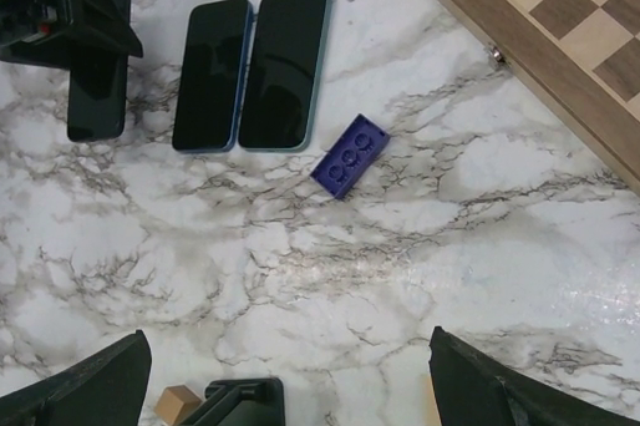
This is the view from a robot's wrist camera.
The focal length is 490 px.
- Were the purple-blue brick @ (364, 140) swapped with the black phone @ (98, 71), would the purple-blue brick @ (364, 140) move toward the right side of the frame?
= no
- After rotating the image 180 degrees, is the purple-blue brick @ (364, 140) on the left or right of the small wooden cube @ (178, 401)?
= left
- Compared with panning right, does panning the camera left carry less or more chance of the chessboard @ (608, 49) blocking the middle of the view?
= less
- Compared with the left side of the image, does the right side show less or more of the chessboard @ (608, 49)?
= more
